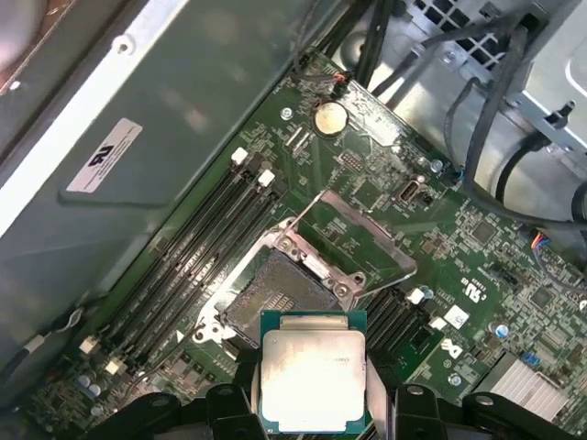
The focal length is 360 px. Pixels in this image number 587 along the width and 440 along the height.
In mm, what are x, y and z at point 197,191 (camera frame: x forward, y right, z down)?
(234, -62, -22)

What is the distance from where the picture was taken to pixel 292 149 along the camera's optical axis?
0.233 meters

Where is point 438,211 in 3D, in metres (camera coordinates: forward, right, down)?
(0.236, 0.095, -0.009)

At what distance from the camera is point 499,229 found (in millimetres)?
237

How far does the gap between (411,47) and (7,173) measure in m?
0.240

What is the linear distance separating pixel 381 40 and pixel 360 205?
4.34 inches

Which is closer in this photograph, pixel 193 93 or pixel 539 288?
pixel 193 93

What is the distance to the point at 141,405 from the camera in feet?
0.327

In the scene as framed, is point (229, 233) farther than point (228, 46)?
Yes

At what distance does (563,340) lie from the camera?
241 millimetres

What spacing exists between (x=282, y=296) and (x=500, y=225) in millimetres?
151

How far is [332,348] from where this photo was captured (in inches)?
5.74

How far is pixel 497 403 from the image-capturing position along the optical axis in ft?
0.325

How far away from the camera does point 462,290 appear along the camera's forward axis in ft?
0.782

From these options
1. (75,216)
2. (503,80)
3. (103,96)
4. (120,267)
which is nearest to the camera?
(103,96)

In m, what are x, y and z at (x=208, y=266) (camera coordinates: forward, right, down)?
(0.235, -0.055, 0.027)

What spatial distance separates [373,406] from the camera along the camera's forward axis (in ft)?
0.427

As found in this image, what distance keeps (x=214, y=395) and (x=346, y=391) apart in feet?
0.205

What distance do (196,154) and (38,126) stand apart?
0.122m

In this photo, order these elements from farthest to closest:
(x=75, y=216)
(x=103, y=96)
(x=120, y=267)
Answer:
(x=120, y=267) → (x=75, y=216) → (x=103, y=96)

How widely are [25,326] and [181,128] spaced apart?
0.397ft

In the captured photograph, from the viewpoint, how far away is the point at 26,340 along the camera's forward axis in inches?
7.30
